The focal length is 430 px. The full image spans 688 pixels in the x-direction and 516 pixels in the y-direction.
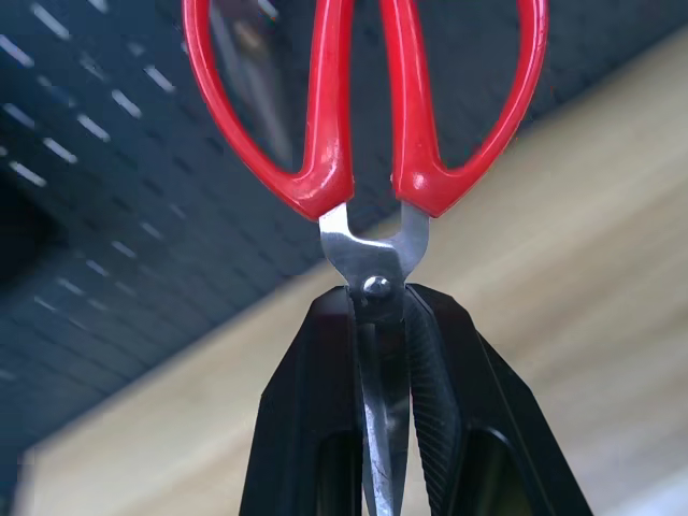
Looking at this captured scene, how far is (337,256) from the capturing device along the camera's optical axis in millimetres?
92

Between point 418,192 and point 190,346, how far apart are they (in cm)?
35.2

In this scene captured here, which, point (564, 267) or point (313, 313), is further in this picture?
point (564, 267)

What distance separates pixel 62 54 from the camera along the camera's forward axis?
0.800 feet

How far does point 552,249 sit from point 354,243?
24.0 cm

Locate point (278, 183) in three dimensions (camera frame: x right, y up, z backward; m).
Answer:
(-0.013, 0.016, -0.090)

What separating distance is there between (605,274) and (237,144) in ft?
0.834

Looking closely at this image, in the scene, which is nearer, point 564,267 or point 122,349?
point 564,267

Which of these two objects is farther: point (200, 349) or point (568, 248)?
point (200, 349)

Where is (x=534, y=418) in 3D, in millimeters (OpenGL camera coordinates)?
(29, -24, -63)

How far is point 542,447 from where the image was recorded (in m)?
0.060

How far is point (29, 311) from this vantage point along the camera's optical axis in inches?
13.47

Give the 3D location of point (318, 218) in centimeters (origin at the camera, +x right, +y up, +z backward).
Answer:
(-0.5, 0.9, -9.2)

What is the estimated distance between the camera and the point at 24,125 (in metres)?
0.258

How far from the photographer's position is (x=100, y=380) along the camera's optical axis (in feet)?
1.357

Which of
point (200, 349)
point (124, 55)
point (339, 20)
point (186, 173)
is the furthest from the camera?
point (200, 349)

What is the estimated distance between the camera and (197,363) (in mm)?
372

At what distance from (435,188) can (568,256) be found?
0.760ft

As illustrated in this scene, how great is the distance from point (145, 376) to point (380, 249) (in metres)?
0.372

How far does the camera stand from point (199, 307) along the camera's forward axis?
0.395m

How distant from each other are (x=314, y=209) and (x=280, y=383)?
0.038 m

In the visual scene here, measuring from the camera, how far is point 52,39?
238mm

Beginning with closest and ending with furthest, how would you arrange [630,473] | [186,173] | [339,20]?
[339,20]
[630,473]
[186,173]
